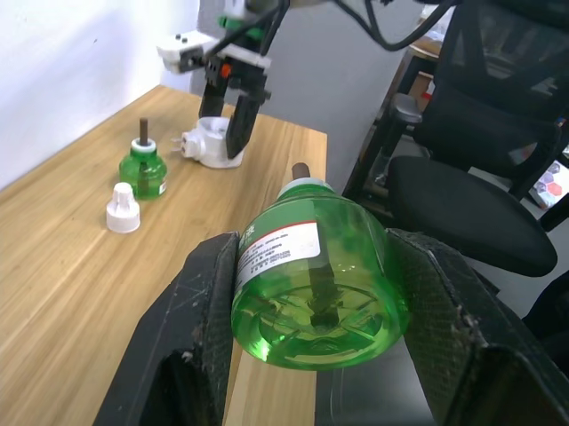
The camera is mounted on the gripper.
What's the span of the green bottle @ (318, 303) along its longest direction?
5 cm.
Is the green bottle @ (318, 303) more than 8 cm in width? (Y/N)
N.
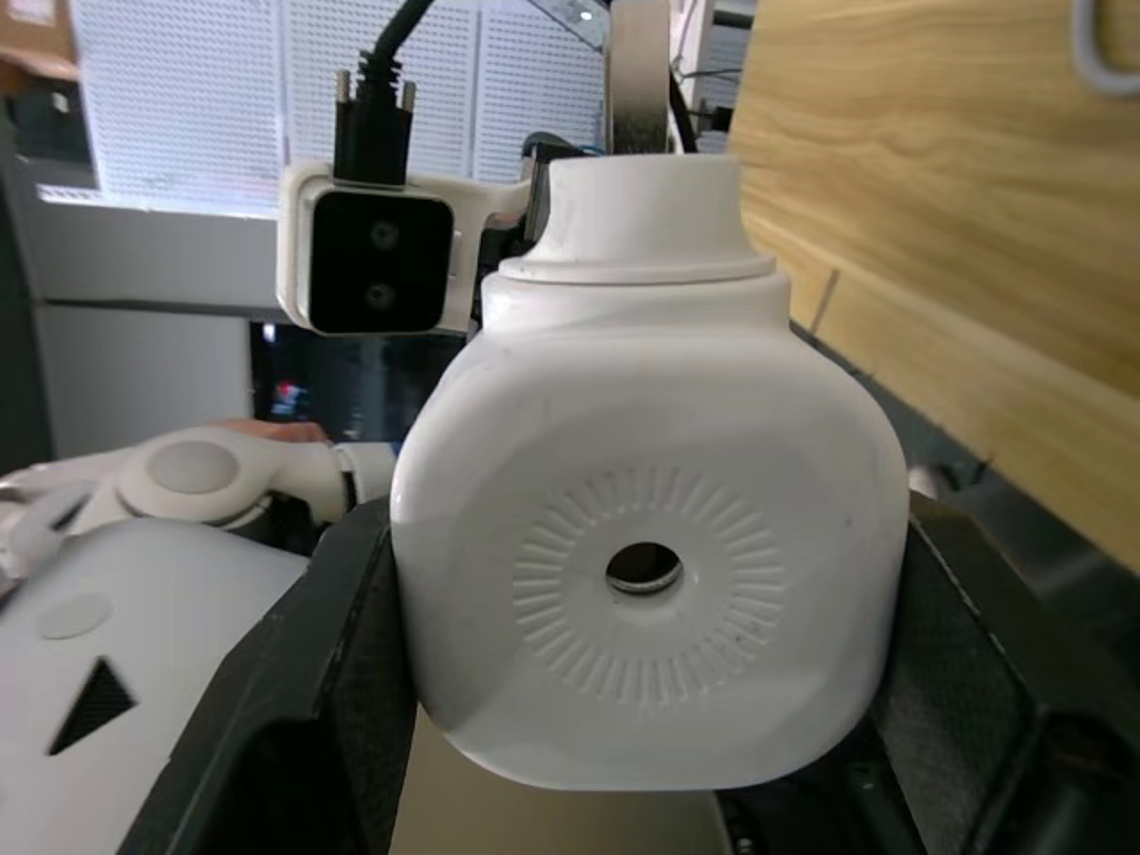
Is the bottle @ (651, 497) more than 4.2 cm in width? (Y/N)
Y.
